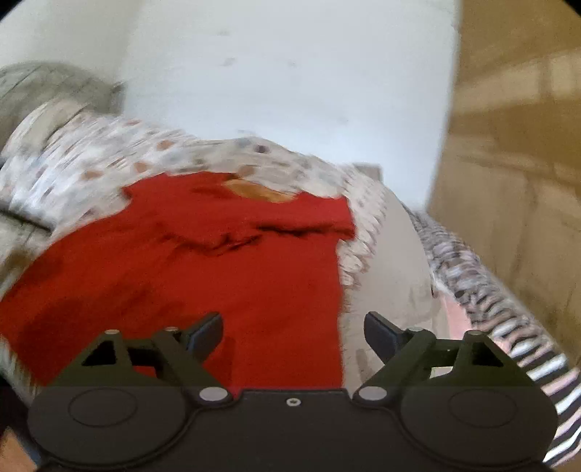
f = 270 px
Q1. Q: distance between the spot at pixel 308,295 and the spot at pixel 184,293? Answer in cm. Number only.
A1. 11

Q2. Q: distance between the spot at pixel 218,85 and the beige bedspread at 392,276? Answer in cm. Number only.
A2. 167

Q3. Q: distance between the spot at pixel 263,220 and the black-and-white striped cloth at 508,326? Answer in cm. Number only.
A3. 40

